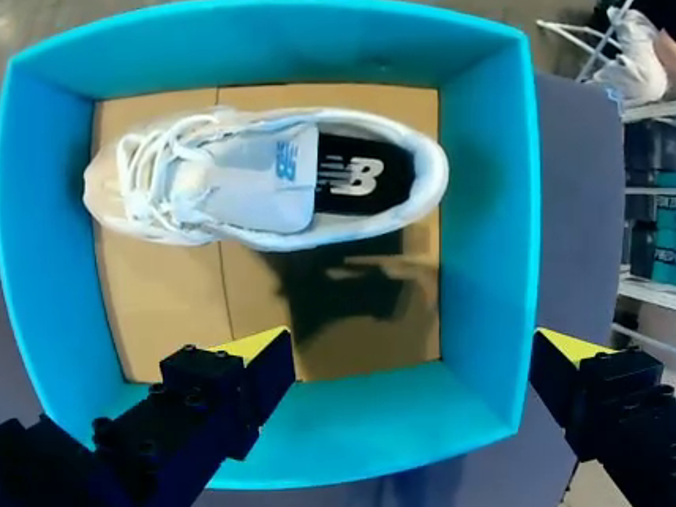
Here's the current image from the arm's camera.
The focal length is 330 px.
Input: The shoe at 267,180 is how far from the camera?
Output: 7.4 in.
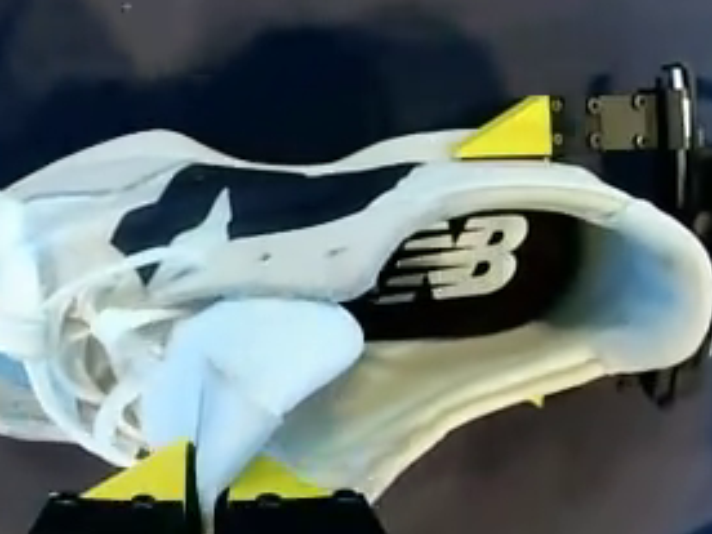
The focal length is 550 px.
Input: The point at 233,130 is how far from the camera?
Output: 8.2 in.
